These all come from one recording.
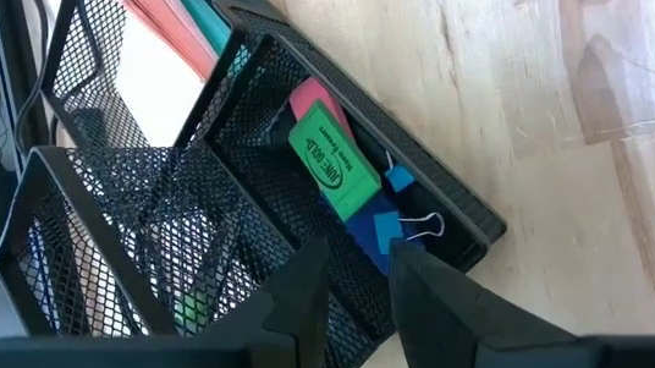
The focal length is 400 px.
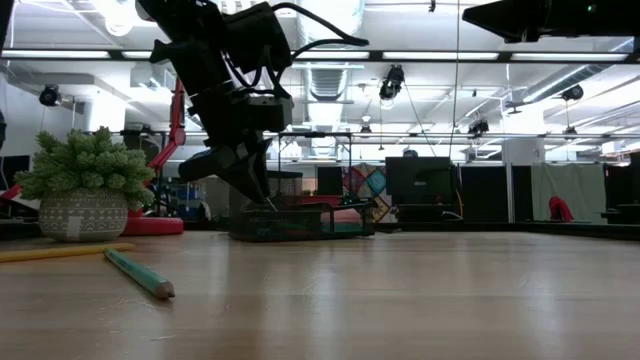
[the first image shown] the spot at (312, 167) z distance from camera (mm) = 150
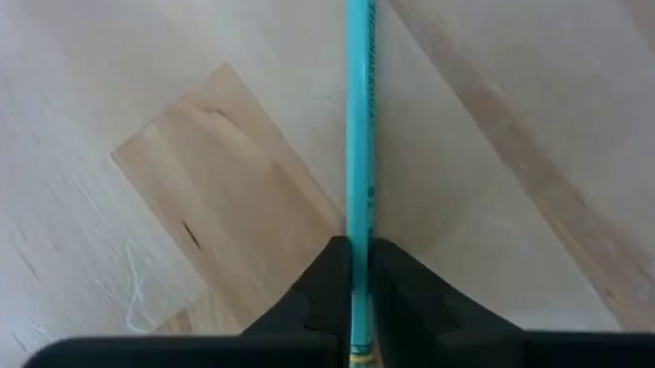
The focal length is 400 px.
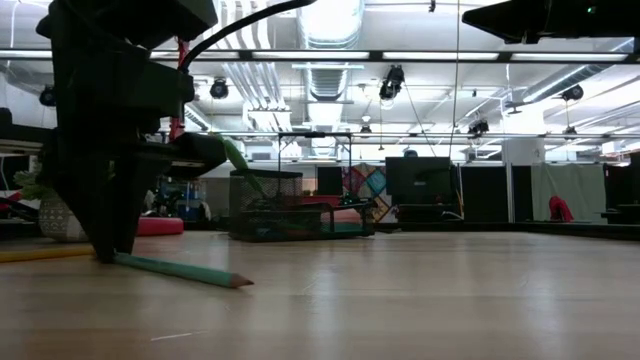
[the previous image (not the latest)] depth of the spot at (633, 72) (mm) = 82
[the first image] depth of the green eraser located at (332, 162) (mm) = 146
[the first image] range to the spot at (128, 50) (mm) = 202
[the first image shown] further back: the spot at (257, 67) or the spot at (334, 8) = spot at (334, 8)
